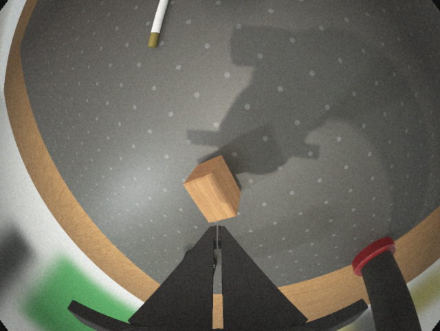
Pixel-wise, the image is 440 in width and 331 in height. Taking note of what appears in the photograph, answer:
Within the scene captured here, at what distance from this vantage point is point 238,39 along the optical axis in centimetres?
10.9

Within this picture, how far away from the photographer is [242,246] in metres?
0.21

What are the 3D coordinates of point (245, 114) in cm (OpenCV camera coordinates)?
(2.2, -4.4, 13.6)

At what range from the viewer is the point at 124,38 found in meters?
0.12

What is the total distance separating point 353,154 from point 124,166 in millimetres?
262

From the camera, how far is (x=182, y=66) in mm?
128

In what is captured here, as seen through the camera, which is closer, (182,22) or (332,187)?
(182,22)

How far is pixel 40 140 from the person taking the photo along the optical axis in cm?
130.7

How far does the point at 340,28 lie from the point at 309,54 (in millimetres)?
46

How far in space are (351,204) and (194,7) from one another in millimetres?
260

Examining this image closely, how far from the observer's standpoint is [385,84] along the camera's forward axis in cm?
8.9

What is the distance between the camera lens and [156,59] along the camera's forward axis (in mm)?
128

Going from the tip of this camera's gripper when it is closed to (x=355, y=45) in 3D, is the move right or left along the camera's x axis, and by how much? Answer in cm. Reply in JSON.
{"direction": "right", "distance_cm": 12.1}

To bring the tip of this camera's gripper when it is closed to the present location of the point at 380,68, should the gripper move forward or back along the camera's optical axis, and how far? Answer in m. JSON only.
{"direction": "back", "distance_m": 0.021}

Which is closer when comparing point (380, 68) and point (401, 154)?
point (380, 68)

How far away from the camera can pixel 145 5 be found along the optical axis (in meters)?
0.10

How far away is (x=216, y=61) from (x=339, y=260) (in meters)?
0.32

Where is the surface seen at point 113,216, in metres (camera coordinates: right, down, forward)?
(-0.191, 0.091, 0.249)

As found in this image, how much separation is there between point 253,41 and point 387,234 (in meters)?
0.33

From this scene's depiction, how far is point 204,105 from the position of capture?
0.460 ft

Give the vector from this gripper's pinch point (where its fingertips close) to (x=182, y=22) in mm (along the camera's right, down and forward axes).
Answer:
(-32, -171, 3)

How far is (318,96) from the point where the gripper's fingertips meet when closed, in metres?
0.13

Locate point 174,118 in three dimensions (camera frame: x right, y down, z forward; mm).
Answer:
(-43, -45, 150)

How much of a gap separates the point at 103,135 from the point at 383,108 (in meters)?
0.32
